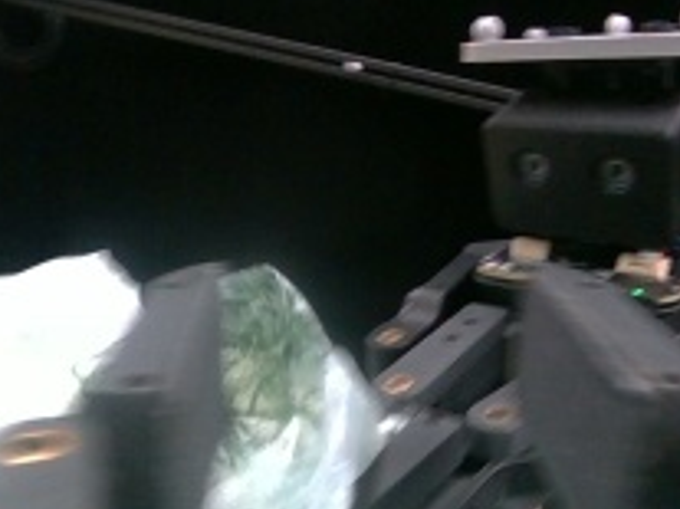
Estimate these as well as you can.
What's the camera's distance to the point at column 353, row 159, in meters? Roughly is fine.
1.24 m
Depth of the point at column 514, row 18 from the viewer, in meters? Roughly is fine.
1.11 m
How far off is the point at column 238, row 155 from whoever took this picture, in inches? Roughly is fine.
52 in
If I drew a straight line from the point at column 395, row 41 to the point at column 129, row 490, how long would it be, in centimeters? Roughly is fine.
117 cm
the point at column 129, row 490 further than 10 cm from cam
No
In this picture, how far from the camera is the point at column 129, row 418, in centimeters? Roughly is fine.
7 cm
